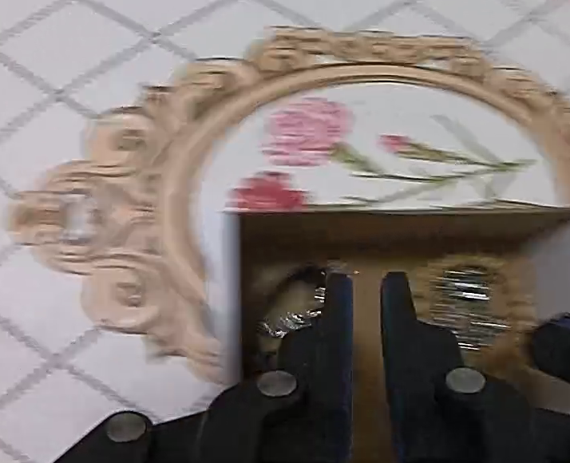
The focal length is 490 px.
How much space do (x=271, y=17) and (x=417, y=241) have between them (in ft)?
0.508

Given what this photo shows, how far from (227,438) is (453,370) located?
1.65 inches

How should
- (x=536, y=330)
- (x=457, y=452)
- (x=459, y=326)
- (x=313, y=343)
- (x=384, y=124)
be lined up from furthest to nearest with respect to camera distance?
1. (x=384, y=124)
2. (x=459, y=326)
3. (x=536, y=330)
4. (x=313, y=343)
5. (x=457, y=452)

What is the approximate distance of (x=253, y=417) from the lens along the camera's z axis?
77 millimetres

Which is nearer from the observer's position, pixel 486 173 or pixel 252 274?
pixel 252 274

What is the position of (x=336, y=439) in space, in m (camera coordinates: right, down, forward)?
(0.007, 0.035, 0.076)

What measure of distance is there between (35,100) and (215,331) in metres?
0.154

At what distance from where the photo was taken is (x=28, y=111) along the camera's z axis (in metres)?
0.234

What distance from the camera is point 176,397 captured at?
8.72 inches

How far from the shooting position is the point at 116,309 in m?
0.225

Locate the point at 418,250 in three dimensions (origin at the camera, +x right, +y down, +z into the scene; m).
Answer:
(0.068, 0.010, 0.243)

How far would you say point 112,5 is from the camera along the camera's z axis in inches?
9.99

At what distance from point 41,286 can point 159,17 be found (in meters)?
0.161

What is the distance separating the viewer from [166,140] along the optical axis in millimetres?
245

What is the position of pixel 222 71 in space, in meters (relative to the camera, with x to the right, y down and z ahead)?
(-0.036, -0.086, 0.257)

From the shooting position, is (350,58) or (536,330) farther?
(350,58)

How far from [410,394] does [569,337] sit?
0.094 m

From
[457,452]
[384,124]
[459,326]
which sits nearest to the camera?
[457,452]

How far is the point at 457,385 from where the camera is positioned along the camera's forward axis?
0.080m

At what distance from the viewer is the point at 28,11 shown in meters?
0.244

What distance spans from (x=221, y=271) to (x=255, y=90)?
129mm

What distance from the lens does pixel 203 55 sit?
10.13 inches
